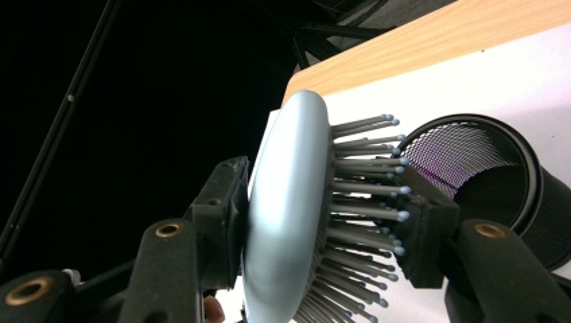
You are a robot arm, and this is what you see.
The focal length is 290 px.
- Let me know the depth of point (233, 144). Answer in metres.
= 1.354
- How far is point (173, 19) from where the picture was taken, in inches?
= 45.1
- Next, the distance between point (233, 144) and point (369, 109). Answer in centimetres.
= 103.0
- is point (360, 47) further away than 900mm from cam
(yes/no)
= No
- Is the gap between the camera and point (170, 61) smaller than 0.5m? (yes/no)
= No
